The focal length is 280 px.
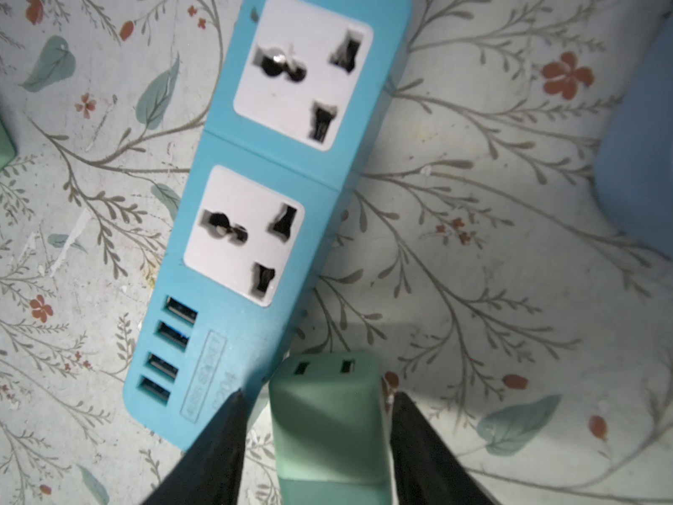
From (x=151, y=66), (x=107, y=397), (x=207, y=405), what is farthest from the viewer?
(x=107, y=397)

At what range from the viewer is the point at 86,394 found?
14.4 centimetres

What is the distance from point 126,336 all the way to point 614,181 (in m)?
0.20

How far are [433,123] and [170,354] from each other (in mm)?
123

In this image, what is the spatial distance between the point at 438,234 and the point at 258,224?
0.220ft

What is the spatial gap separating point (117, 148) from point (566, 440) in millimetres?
219

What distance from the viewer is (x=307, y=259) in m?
0.09

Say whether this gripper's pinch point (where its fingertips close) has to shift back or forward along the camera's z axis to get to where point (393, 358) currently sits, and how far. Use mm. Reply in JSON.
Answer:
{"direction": "forward", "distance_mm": 23}

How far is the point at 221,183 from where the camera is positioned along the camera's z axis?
8.9cm

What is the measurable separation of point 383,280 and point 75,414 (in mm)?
177

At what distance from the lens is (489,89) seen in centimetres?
10.3

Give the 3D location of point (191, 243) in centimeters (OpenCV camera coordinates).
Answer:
(-4.9, -0.3, 9.2)

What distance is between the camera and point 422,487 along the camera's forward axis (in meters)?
0.08

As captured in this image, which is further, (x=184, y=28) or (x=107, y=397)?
(x=107, y=397)

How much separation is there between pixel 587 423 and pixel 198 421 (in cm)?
14.1

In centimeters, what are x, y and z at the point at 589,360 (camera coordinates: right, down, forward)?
(9.1, 3.6, 10.9)

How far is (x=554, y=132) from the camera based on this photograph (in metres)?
0.10

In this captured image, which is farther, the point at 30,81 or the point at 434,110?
the point at 30,81

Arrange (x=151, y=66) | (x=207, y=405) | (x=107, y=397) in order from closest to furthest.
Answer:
(x=207, y=405) < (x=151, y=66) < (x=107, y=397)

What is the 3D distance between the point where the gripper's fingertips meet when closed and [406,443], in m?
0.03

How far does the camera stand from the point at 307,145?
0.08 metres

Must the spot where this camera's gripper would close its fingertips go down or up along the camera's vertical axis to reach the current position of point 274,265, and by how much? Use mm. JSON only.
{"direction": "up", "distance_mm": 44}

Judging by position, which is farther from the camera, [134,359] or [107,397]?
[107,397]

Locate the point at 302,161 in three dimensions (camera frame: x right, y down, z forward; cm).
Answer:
(-1.0, -2.6, 8.4)

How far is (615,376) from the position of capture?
10.8cm

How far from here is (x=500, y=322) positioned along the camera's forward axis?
111mm

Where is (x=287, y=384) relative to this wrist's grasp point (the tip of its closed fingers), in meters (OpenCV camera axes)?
(-0.010, -0.007, 0.001)
